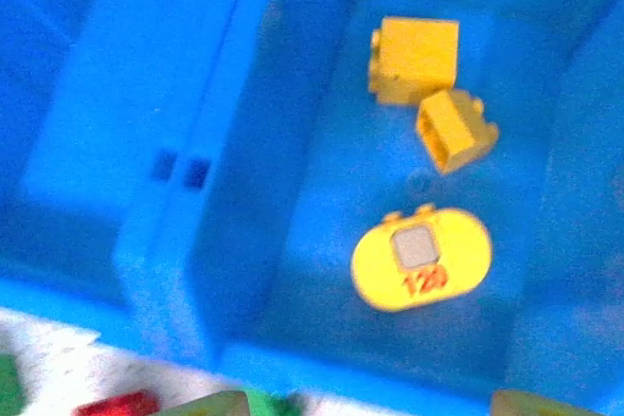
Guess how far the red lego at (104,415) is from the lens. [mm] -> 211 millimetres
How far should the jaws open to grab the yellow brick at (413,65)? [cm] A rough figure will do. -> 4 centimetres
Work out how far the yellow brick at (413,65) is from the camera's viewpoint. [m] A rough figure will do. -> 0.24 metres
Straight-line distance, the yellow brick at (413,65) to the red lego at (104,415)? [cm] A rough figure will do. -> 22 centimetres
